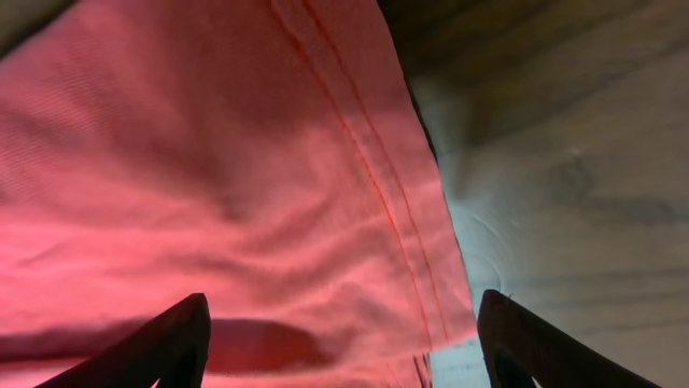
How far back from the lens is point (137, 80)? 97mm.
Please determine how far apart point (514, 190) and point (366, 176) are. 47mm.
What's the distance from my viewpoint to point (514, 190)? 109mm.
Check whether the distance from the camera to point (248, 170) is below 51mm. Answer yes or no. No.
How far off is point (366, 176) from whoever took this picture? 109mm.
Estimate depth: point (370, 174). 109mm.
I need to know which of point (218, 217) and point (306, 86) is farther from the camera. Point (218, 217).
